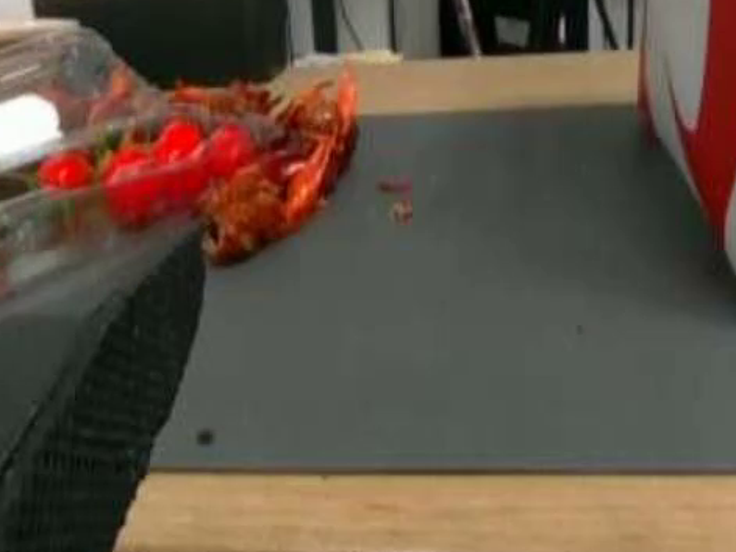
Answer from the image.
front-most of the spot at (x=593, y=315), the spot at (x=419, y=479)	The spot at (x=419, y=479).
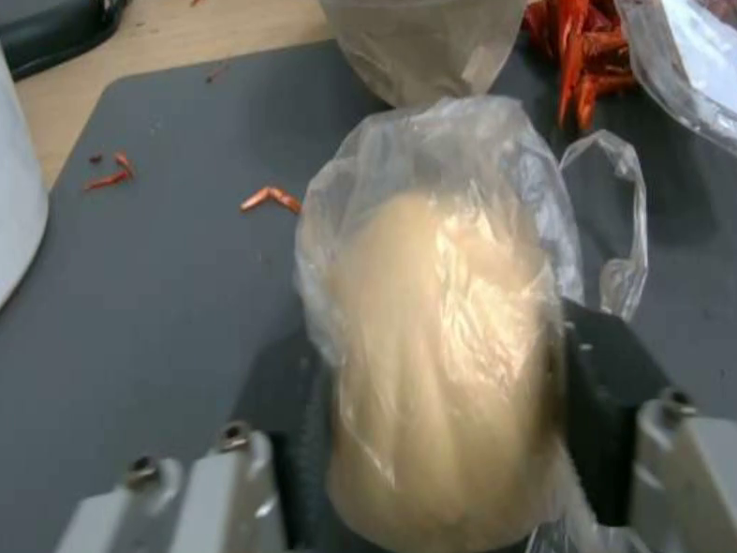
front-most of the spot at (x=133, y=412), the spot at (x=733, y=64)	The spot at (x=133, y=412).
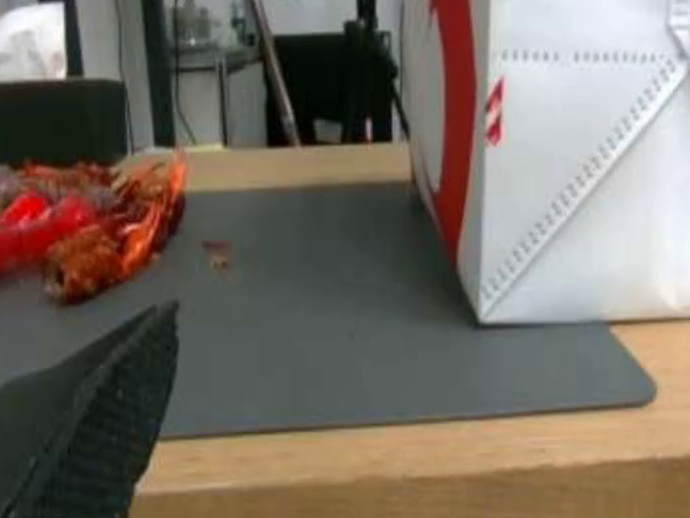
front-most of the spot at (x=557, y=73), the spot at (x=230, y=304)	The spot at (x=557, y=73).
